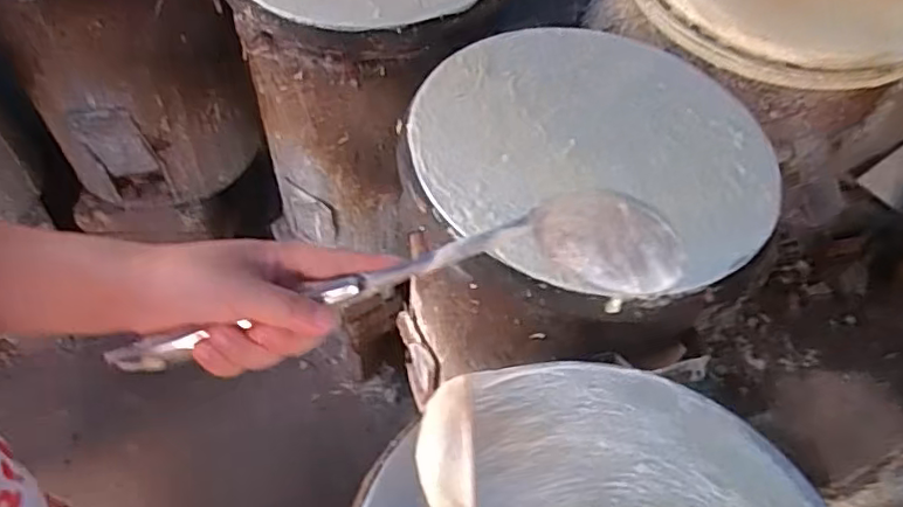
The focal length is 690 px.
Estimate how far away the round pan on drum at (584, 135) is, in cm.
70.9
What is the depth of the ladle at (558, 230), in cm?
41.0
